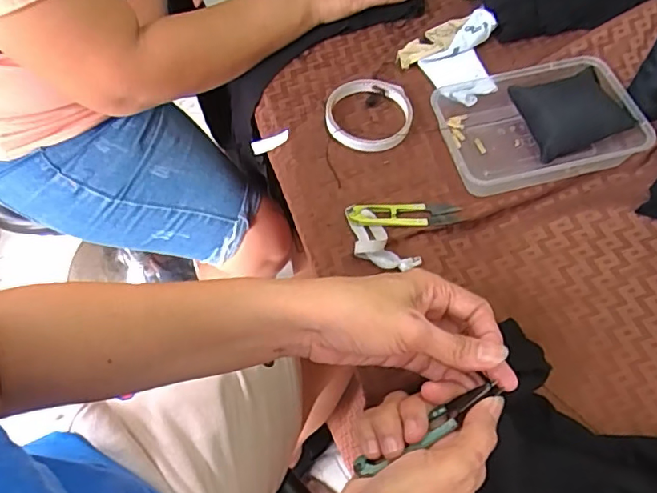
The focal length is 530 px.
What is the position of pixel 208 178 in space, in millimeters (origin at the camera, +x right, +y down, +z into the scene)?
(-161, -91, 709)

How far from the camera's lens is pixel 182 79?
503 millimetres

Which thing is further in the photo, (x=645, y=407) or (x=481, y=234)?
(x=481, y=234)

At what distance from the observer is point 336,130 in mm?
510

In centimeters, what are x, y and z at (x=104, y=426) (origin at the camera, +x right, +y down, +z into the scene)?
(-19.3, 15.5, 45.4)

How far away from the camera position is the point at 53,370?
33.6 cm

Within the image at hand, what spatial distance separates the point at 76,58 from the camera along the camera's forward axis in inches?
18.23

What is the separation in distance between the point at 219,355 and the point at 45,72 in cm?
32.7

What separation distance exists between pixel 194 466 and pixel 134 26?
1.319ft

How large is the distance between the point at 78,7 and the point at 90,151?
0.245m

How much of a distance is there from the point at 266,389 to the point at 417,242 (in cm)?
21.7

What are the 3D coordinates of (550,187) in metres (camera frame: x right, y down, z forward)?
(0.207, -0.055, 0.492)

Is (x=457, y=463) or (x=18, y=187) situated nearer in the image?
(x=457, y=463)

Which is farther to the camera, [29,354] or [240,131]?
[240,131]

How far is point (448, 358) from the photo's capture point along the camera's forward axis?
31.9 centimetres

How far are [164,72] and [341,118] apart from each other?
0.174 meters

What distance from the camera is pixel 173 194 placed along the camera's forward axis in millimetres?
686

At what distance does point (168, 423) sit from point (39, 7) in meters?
0.369

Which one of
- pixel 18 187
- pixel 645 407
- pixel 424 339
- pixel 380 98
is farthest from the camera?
pixel 18 187

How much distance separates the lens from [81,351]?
0.328m

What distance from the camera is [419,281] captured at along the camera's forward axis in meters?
0.333

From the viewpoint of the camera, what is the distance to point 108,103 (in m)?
0.510

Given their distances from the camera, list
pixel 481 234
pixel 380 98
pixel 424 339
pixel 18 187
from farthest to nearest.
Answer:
pixel 18 187, pixel 380 98, pixel 481 234, pixel 424 339
